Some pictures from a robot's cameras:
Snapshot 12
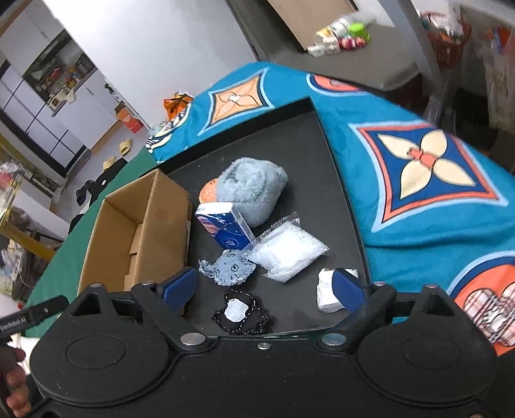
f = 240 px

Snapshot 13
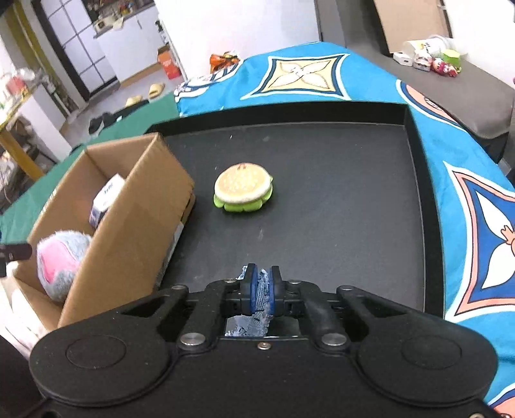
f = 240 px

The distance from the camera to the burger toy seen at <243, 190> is 229 mm.
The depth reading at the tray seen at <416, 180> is 218 mm.
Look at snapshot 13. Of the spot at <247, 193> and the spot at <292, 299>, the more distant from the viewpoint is the spot at <247, 193>.
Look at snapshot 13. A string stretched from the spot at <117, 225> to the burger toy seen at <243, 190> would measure 120 mm.
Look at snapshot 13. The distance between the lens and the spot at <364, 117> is 275 mm.
